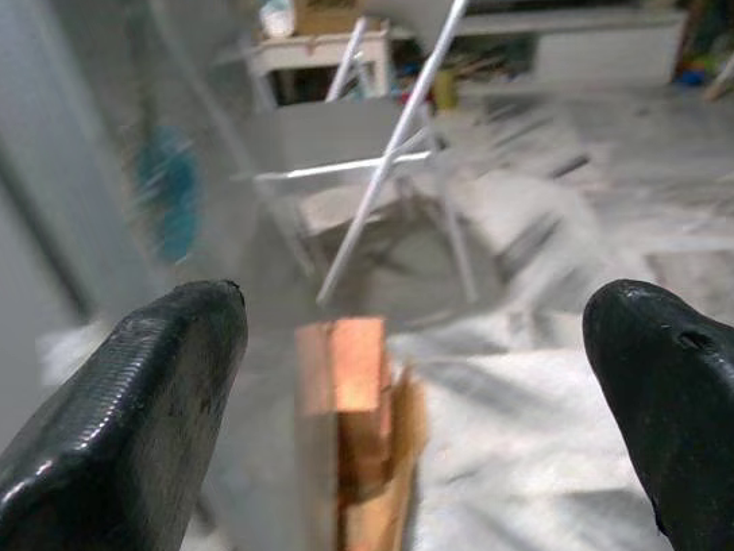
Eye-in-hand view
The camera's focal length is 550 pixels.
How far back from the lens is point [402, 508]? 83.2 centimeters
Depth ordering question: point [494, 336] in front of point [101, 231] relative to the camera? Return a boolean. False
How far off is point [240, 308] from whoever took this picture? 10.4 centimeters
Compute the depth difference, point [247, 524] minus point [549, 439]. -56.0 centimeters
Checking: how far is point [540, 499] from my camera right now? 87.2 centimeters
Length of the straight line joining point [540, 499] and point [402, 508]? 22.7 centimeters
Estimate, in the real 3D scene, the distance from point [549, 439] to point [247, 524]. 69.9 centimeters
